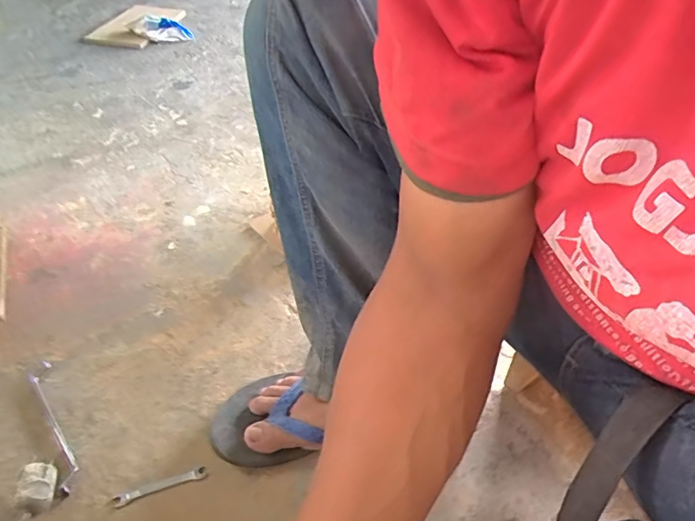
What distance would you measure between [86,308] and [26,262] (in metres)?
0.15

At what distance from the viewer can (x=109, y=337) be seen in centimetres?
65.9

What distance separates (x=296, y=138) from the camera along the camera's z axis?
39.6cm

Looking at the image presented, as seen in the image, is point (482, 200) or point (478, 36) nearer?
point (478, 36)

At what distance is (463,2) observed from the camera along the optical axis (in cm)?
19.7

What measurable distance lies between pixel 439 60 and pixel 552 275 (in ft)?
0.56

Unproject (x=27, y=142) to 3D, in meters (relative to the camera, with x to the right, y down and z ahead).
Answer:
(-0.683, -0.253, 1.030)

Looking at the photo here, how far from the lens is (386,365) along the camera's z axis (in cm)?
31.9

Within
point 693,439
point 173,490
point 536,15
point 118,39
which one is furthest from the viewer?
point 118,39

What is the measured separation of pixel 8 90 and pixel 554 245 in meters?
1.43

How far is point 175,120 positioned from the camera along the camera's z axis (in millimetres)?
1099

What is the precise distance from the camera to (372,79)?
35.7 cm

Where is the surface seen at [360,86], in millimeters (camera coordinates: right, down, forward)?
(10, -127, 356)

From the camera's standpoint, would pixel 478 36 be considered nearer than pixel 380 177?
Yes

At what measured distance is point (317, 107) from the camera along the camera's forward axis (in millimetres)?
377

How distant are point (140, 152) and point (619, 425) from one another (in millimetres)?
963

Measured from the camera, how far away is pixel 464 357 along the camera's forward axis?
12.64 inches

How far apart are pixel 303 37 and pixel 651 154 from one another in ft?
0.85

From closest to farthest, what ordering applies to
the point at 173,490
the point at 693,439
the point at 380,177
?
the point at 693,439
the point at 380,177
the point at 173,490

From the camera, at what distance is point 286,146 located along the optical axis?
411 mm

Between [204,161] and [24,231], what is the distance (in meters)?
0.34

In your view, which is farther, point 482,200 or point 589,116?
point 482,200

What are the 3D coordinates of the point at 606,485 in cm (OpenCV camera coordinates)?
(15.1, 13.1, 28.6)
